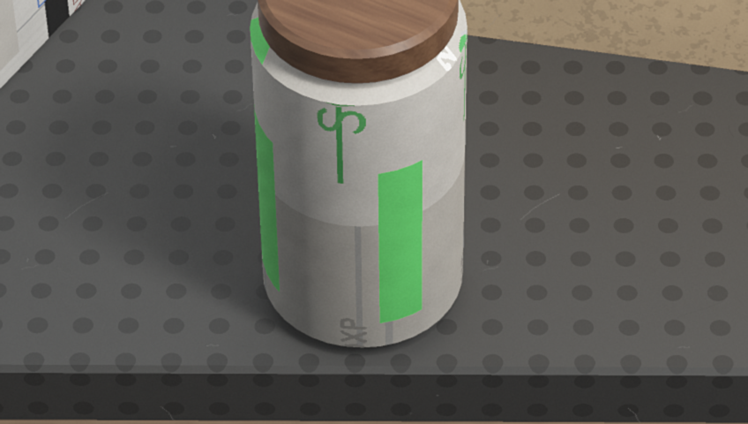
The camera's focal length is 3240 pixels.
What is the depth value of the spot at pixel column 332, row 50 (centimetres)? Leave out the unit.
101.0

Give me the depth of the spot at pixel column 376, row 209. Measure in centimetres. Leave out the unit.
105.8

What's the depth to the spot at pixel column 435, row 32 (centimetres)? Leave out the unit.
101.7

